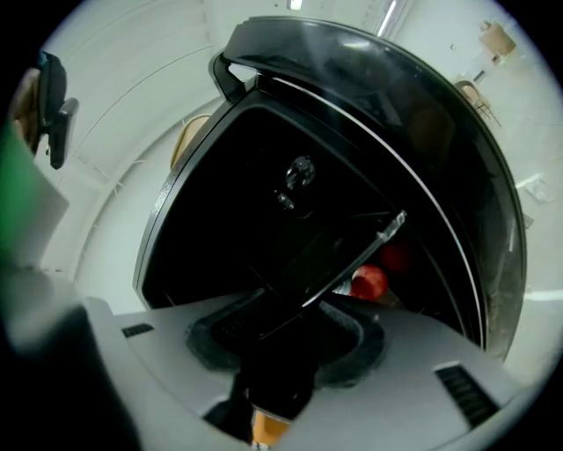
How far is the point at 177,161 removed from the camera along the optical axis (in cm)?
10.6

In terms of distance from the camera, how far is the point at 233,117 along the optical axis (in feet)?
0.306

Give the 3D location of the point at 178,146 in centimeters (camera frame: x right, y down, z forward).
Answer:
(-13.5, -9.7, 12.5)

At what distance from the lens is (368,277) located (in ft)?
0.768

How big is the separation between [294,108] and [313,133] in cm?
2.5

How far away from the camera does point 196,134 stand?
0.330ft

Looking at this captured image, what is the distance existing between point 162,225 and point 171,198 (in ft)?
0.107

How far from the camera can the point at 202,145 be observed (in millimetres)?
99

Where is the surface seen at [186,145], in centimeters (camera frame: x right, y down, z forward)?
(-11.9, -9.3, 12.2)

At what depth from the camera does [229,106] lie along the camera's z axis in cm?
9.3

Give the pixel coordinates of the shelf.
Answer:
(343,252)

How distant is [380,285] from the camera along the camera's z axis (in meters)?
0.219

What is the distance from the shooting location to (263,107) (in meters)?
0.089
